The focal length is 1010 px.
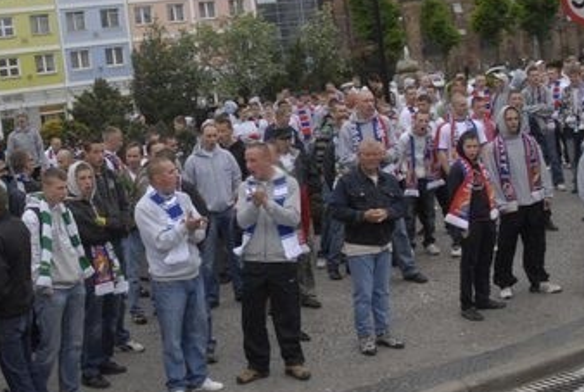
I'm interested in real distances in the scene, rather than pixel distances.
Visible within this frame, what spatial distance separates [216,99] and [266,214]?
55.2 m

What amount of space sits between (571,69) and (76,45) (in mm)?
57946

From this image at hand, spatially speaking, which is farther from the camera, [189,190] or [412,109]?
[412,109]

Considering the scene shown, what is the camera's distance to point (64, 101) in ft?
228

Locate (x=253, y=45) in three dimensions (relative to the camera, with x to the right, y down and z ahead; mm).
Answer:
(-2444, -9330, 62617)

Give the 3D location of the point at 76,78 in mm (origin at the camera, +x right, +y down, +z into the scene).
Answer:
(-15327, -8413, 70598)

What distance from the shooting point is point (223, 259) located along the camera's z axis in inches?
460

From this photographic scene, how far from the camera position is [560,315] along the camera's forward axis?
32.7 feet

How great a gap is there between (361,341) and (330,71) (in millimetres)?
51422

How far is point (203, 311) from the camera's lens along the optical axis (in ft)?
27.6

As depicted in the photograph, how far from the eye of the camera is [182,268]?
805cm

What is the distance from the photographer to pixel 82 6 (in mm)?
71106

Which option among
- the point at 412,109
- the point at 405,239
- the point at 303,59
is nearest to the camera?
the point at 405,239

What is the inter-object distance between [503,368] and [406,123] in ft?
20.7

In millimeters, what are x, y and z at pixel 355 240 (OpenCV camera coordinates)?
(544, 396, 9055)

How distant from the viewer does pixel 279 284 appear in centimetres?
850

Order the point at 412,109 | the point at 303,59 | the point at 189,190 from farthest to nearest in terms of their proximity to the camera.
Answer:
the point at 303,59 > the point at 412,109 > the point at 189,190

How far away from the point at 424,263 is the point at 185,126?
6.23m

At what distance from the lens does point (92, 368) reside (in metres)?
8.84

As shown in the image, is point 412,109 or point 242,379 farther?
point 412,109

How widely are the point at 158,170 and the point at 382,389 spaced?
2.49 meters

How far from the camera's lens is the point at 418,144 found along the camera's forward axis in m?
13.1
